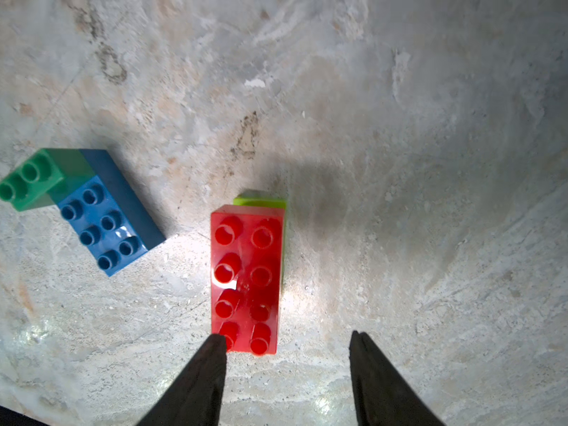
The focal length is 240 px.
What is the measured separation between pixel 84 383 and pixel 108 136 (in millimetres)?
173

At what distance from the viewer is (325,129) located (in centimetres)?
13.9

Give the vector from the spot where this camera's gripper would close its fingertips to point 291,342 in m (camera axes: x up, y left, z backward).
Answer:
(-0.035, -0.006, -0.074)

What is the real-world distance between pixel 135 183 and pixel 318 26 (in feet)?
0.447

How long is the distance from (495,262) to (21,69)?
0.989 ft

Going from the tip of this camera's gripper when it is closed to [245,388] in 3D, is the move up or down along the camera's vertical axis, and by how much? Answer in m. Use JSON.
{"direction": "down", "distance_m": 0.073}

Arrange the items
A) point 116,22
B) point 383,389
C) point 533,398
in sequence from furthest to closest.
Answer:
1. point 533,398
2. point 116,22
3. point 383,389

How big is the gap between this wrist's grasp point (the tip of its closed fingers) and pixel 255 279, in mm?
32

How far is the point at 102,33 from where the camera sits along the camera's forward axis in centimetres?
13.0

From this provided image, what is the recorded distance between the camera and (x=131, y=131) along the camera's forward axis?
141 millimetres

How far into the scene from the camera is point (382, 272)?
6.10 inches

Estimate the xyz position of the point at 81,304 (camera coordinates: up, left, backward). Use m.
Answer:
(-0.059, 0.141, -0.165)

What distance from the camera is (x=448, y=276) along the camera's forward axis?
0.154 metres

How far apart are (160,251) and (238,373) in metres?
0.102

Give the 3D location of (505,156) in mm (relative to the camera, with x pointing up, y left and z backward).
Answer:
(30, -128, -139)

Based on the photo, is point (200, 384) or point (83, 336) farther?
point (83, 336)

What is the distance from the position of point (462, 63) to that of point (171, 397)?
189 millimetres

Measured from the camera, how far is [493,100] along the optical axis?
13.4 cm

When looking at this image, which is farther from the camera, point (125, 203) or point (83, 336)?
point (83, 336)

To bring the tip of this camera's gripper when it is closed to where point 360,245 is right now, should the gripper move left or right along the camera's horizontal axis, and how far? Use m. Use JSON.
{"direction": "right", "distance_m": 0.049}

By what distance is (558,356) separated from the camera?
163mm

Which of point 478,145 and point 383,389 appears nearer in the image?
point 383,389

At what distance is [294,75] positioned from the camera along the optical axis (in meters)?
0.134

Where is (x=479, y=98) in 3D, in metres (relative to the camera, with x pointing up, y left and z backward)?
(0.059, -0.108, -0.134)

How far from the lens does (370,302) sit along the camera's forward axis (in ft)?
0.523

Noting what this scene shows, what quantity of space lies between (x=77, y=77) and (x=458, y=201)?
23.2 cm

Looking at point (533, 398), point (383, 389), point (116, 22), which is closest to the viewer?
point (383, 389)
